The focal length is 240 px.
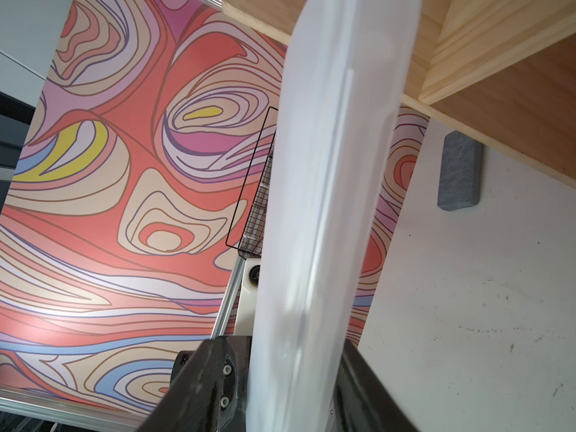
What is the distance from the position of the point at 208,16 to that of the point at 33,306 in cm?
79.2

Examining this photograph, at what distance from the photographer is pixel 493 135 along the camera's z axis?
0.265 metres

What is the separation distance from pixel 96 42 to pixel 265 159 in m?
0.479

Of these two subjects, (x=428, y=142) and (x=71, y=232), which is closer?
(x=71, y=232)

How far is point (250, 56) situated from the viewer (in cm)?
64.0

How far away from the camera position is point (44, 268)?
55.4 cm

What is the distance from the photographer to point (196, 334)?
630mm

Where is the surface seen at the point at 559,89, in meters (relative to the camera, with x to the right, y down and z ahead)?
(0.297, -0.129, 0.275)

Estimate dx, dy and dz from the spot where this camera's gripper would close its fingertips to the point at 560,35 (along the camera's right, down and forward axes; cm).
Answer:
(16.4, -15.0, 5.4)

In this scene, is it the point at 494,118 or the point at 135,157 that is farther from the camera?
the point at 135,157

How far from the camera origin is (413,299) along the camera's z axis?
0.534 metres

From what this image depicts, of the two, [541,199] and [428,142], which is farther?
[428,142]

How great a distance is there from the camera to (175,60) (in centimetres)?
60.3

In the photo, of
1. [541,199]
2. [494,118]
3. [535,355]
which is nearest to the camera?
[494,118]

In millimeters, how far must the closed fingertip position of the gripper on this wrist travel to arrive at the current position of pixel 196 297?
601

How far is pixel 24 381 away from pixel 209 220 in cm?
56.0

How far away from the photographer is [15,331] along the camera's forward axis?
54.7 centimetres

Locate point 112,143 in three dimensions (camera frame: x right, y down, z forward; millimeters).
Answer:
(-430, -165, 578)

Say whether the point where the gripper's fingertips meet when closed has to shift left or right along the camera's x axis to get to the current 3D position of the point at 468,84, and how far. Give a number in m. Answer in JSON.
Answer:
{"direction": "right", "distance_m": 0.153}

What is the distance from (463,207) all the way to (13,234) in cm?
98.2

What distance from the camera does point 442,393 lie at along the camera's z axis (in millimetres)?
414

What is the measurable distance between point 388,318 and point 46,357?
0.828 m

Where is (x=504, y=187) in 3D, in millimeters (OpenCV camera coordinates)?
(373, -46, 429)

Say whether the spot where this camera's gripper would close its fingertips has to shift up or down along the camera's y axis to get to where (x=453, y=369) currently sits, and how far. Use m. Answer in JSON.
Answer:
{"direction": "down", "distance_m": 0.187}

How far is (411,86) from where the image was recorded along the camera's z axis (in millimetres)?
242

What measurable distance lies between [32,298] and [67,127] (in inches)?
15.30

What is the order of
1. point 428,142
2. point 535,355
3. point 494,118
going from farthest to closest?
1. point 428,142
2. point 535,355
3. point 494,118
